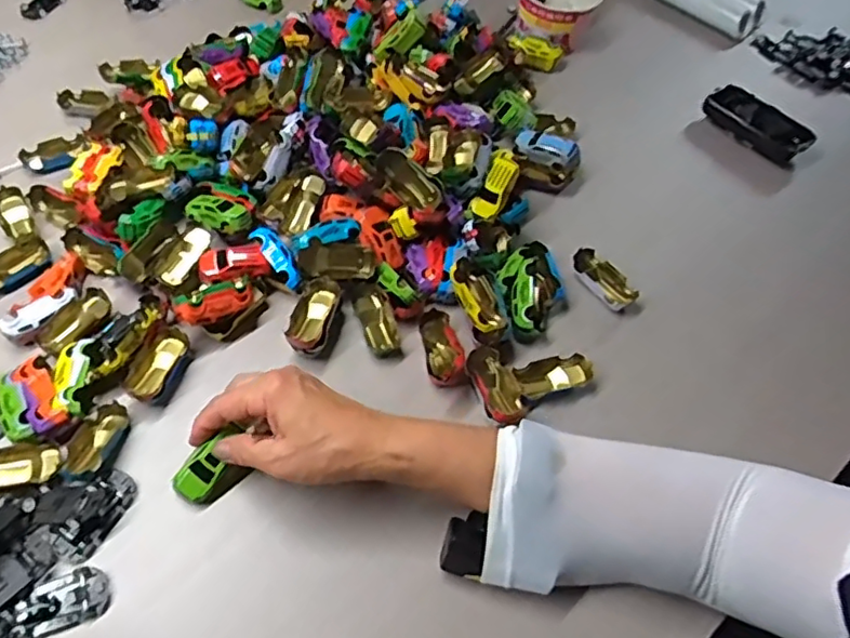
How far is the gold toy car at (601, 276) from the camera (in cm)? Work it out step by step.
Edge pixels: (575, 251), (629, 306)
True size ≈ 6.8 cm
Apparent size = √((629 - 575)² + (306 - 251)²) = 77 px
Focal length ≈ 620 px
Depth = focal length · true size / apparent size = 620 · 6.8 / 77 = 54.8 cm
